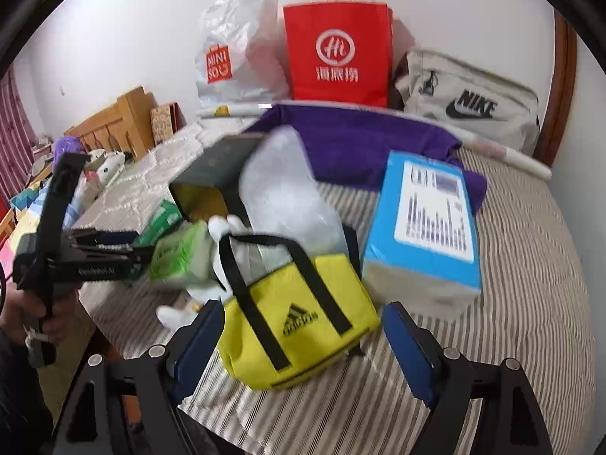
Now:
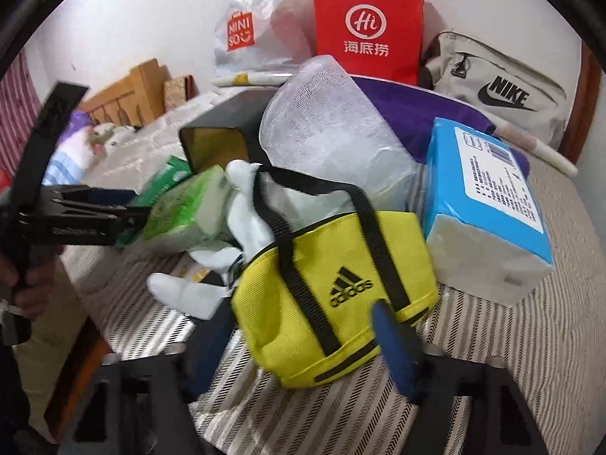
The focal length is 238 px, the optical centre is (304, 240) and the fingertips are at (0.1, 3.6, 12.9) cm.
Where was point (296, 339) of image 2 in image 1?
[254, 358]
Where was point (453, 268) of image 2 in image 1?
[389, 294]
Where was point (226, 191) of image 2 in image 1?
[210, 243]
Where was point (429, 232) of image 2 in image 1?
[363, 269]
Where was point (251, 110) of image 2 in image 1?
[228, 164]
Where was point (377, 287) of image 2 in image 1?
[321, 316]
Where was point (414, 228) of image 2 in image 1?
[348, 270]
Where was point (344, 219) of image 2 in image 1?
[288, 269]
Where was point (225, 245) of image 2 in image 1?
[213, 284]
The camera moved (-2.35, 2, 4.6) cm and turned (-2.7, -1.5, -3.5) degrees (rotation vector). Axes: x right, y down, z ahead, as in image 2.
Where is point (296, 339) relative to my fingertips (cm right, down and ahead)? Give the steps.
In image 1: (254, 358)
Lens distortion: too large to triangulate
Depth by eye ≈ 9.8 cm
Right of the camera ≈ -0.4 cm
Down from the camera ≈ 4.4 cm
From the fingertips = (right, down, depth) − fingertips = (-0.4, 4.4, 9.8) − (0.1, 3.6, 12.9) = (-0.5, 0.8, -3.1) cm
Between the fingers? maybe
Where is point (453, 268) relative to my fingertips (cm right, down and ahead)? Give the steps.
In image 1: (389, 294)
Lens distortion: too large to triangulate
Depth by eye ≈ 12.3 cm
Right of the camera ≈ 9.0 cm
Down from the camera ≈ 1.7 cm
From the fingertips = (right, down, depth) − fingertips = (9.0, 1.7, 12.3) − (0.1, 3.6, 12.9) = (8.9, -1.9, -0.6) cm
Between the fingers? no
